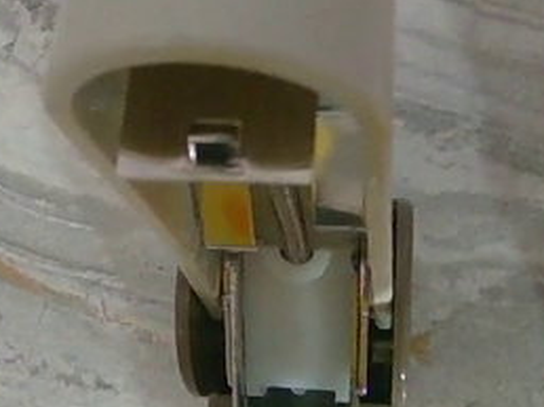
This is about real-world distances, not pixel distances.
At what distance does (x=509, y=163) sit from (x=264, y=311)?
0.131ft

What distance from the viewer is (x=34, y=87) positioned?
12.0 centimetres

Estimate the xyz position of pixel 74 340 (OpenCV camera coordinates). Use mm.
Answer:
(-30, 21, 125)

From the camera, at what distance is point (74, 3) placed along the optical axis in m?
0.050

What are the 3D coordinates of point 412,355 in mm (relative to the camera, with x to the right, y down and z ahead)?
(20, 21, 117)

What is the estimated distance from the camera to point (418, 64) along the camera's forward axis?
11.1 cm

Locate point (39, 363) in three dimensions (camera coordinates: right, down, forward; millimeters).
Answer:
(-36, 24, 127)

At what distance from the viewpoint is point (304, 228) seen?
0.283ft

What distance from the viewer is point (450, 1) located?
4.30 inches

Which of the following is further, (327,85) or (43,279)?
(43,279)

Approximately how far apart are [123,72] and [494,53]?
0.228 feet

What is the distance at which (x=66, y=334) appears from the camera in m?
0.125

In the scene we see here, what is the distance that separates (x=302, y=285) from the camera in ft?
0.315

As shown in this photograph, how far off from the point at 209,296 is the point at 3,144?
0.047 m

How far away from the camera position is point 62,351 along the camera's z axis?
0.126 metres

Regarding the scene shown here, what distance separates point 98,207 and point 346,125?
0.237ft

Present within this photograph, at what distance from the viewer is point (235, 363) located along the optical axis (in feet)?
0.318

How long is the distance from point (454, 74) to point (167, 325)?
0.180ft

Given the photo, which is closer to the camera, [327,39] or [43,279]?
[327,39]
